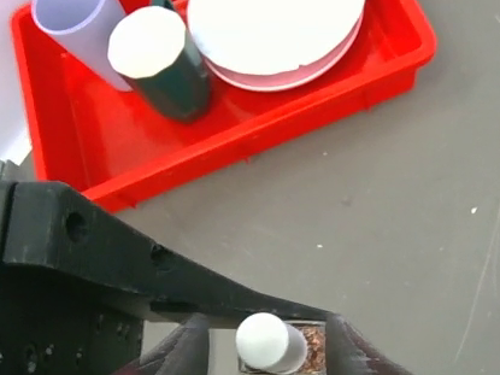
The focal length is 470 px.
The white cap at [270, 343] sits 19 mm from the gripper's fingertips.
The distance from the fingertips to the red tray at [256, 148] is 406 mm.
